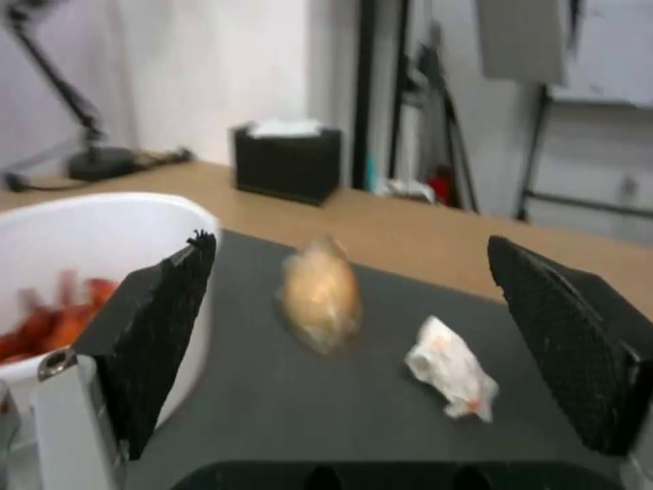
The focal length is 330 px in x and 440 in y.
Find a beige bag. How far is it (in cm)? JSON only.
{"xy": [319, 294], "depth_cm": 34.3}
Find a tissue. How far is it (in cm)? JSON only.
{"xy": [449, 367], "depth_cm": 28.1}
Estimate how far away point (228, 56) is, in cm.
76.8
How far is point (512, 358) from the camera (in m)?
0.334
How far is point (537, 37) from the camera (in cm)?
133.1
